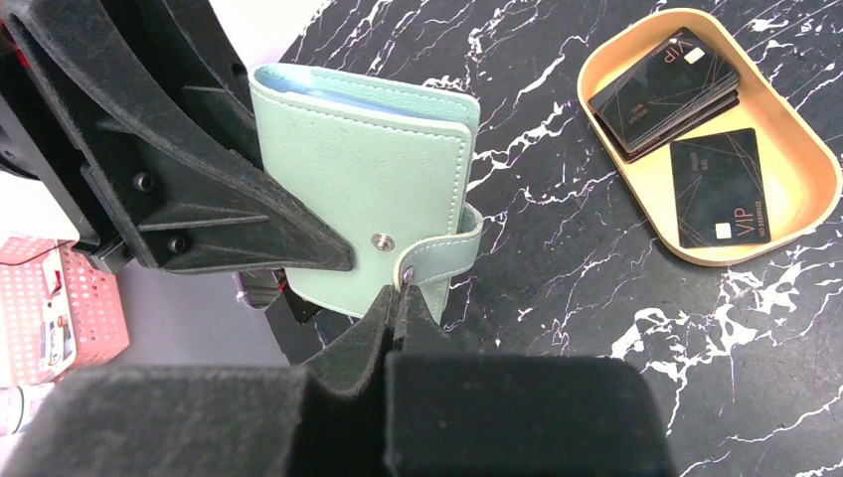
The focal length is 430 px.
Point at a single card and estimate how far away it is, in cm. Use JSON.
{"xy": [718, 189], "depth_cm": 31.0}
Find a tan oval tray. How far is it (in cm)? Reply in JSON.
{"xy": [795, 199], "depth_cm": 28.6}
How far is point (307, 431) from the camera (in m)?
0.039
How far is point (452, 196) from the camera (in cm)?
13.9
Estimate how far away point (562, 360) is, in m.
0.033
